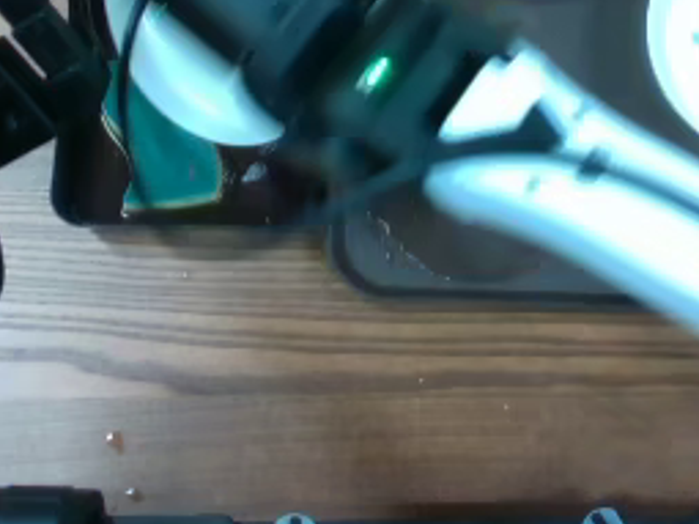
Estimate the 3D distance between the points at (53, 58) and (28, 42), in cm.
1.2
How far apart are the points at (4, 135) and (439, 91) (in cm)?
19.6
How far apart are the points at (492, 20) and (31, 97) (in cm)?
19.9
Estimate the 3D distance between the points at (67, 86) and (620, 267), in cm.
25.2
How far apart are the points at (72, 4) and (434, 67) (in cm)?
20.4
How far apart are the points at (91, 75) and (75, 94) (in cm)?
1.3
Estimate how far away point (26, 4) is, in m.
0.539
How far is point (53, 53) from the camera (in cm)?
54.3
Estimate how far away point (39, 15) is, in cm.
54.1
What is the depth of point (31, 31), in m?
0.538
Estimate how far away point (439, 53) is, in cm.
49.4
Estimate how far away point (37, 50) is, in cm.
54.3
